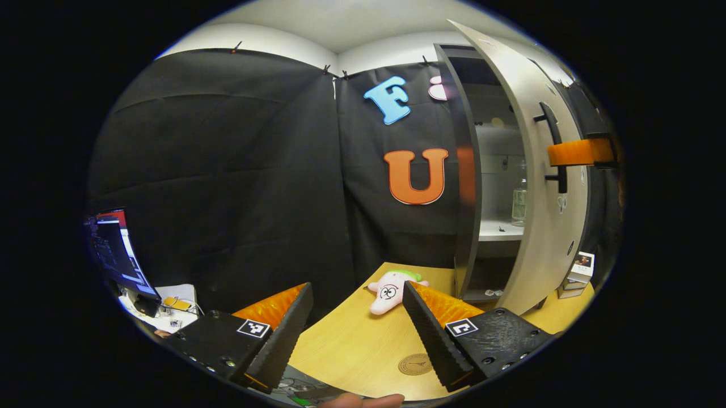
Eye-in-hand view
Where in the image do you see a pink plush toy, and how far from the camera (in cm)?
(388, 292), 52 centimeters
